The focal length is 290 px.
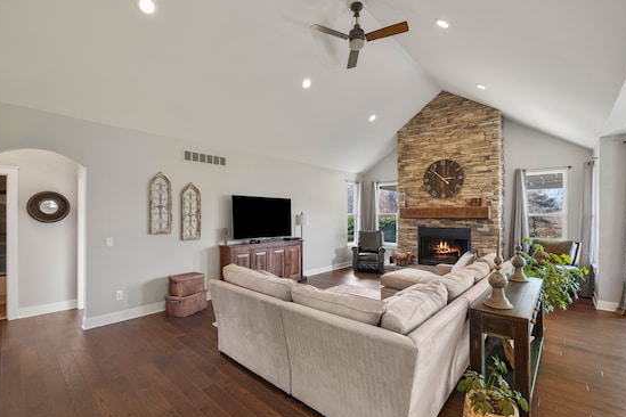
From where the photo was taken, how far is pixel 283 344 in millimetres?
2175

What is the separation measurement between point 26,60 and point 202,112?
72.2 inches

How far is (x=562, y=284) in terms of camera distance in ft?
9.19

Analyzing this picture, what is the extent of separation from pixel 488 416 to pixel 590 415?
1035mm

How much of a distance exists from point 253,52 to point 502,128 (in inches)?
205

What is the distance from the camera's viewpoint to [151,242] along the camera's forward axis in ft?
13.9

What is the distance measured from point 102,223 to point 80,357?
1618mm

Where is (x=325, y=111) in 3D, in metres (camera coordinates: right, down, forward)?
(0.23, -1.75, 5.35)

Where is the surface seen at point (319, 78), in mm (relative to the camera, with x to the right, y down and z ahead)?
(106, -2008, 4579)

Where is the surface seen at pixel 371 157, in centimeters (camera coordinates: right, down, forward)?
(154, -133, 781)

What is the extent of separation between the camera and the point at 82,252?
3799mm

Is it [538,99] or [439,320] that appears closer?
[439,320]

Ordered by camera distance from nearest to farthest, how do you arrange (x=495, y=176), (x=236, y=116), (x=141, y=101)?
1. (x=141, y=101)
2. (x=236, y=116)
3. (x=495, y=176)

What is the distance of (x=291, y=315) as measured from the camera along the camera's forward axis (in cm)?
202

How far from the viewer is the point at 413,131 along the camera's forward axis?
6880 millimetres

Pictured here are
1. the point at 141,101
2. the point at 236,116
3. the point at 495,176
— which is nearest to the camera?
the point at 141,101

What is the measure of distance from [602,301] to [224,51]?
6.28 meters

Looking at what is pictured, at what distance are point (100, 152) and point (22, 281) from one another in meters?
2.20

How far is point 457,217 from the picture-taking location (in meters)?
6.09

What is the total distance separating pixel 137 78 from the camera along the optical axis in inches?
137

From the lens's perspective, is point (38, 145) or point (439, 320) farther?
point (38, 145)

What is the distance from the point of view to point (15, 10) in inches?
100
